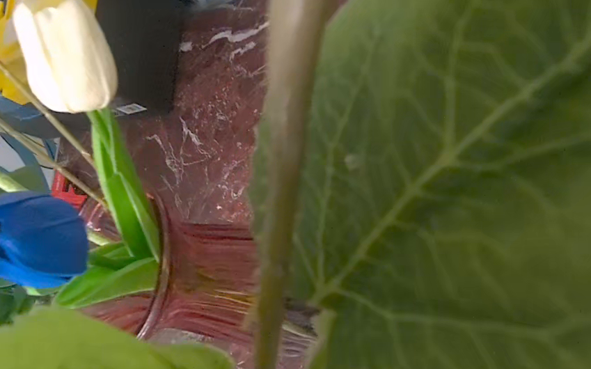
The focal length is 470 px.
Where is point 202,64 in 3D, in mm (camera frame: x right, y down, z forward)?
(-118, -135, 589)

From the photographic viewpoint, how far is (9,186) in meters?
0.239

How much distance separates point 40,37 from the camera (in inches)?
6.91

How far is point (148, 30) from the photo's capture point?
57.3 cm

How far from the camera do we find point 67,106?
192 mm

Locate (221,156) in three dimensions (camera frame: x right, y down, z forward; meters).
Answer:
(-0.087, -0.027, 0.534)

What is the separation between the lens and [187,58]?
2.001ft

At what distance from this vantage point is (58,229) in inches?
6.18

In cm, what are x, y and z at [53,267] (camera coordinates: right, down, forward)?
(-8.4, 2.7, 15.2)

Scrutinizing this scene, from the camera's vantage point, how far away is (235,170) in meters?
0.517

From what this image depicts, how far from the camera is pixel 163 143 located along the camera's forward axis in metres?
0.600

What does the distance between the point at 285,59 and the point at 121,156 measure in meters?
0.184

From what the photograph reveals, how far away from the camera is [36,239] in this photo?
14.8 centimetres
